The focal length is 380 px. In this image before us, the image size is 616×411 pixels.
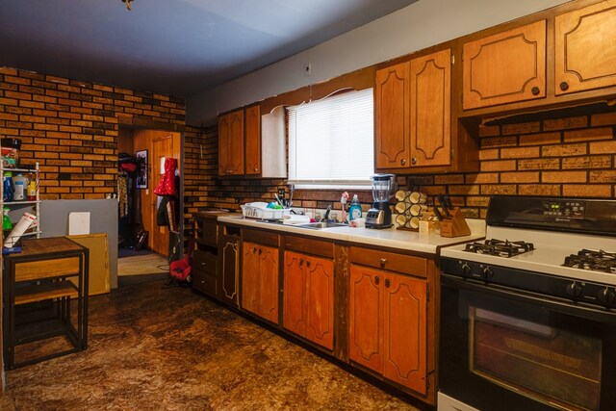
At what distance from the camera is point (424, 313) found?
2.05 metres

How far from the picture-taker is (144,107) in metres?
5.04

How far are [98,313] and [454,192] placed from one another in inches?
135

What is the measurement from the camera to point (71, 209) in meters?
4.25

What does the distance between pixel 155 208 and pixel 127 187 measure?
135 cm

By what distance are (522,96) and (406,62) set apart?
0.82 m

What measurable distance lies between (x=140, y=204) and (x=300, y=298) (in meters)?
5.82

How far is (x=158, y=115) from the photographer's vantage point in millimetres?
5156

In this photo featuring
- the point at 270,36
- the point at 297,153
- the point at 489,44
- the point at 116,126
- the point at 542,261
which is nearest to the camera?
the point at 542,261

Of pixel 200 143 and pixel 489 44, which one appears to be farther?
pixel 200 143

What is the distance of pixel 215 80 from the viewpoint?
15.0ft

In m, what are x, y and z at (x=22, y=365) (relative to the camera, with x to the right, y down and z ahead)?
(-1.95, 1.09, 2.60)

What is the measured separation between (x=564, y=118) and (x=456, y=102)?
57cm

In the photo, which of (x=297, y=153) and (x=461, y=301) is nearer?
(x=461, y=301)

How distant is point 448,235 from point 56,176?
14.2 feet

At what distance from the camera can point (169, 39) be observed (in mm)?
3348

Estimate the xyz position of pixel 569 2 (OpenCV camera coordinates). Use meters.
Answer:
(1.27, -0.98, 1.84)

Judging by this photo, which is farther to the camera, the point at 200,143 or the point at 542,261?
the point at 200,143

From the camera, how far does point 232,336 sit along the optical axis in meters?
3.15

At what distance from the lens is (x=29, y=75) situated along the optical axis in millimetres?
4215

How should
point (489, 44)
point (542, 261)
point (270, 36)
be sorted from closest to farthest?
1. point (542, 261)
2. point (489, 44)
3. point (270, 36)

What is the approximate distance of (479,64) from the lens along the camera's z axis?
7.09 ft

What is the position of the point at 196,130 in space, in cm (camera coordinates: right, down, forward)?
(-158, -107, 542)
